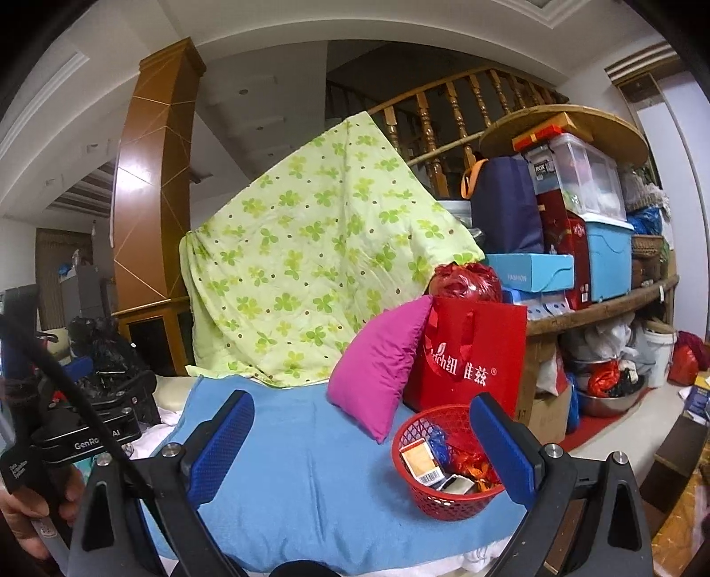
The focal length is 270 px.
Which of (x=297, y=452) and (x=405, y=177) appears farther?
(x=405, y=177)

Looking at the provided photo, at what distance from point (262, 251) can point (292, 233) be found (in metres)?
0.183

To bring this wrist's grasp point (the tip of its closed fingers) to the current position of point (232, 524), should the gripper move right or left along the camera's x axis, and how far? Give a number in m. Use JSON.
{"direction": "left", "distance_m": 0.250}

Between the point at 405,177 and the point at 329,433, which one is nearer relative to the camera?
the point at 329,433

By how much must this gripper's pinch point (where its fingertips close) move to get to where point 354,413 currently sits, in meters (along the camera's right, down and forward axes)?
(-0.015, 0.237, 0.579)

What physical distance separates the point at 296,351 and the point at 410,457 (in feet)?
3.038

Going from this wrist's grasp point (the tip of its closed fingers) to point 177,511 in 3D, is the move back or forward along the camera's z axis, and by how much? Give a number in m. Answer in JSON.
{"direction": "back", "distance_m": 0.082}

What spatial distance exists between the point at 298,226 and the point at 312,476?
46.04 inches

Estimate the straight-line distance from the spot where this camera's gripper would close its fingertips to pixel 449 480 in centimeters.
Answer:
36.0

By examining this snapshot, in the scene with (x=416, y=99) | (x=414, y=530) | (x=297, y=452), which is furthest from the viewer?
(x=416, y=99)

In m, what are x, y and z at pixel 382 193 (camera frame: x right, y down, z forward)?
(0.100, -0.530, 1.133)

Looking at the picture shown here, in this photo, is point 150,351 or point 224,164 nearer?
point 150,351

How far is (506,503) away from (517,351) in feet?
1.038

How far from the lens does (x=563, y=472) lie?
0.188 ft

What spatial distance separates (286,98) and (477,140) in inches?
90.69

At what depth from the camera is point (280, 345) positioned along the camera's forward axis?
1.255 metres

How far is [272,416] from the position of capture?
82.3 centimetres

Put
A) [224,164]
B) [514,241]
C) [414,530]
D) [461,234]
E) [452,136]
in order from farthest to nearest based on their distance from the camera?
[224,164], [452,136], [461,234], [514,241], [414,530]

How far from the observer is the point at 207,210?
3790 mm

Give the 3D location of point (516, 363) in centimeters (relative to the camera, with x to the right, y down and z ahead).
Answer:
(32.4, 10.5, 49.2)

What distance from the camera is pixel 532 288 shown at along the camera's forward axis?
662 mm

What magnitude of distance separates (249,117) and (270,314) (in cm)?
286.0

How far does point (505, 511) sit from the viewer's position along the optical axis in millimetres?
363

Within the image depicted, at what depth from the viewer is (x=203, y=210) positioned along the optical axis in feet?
12.398

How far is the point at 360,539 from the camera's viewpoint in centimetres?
35.2

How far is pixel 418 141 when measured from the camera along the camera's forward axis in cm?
307.8

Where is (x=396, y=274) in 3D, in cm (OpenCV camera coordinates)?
(13.6, -14.2, 101.5)
